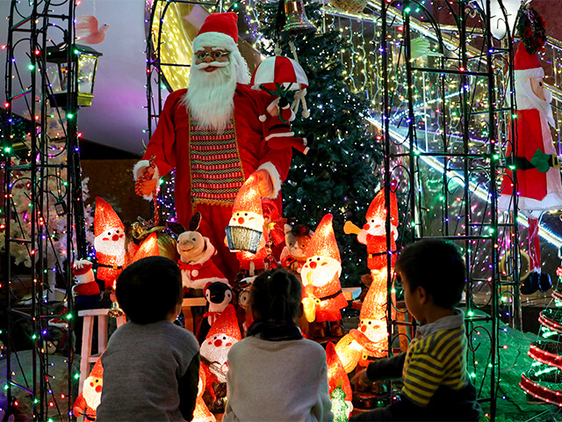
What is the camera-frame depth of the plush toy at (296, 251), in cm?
385.2
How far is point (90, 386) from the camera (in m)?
3.283
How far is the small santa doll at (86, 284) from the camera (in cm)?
383.6
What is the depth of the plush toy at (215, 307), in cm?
345.3
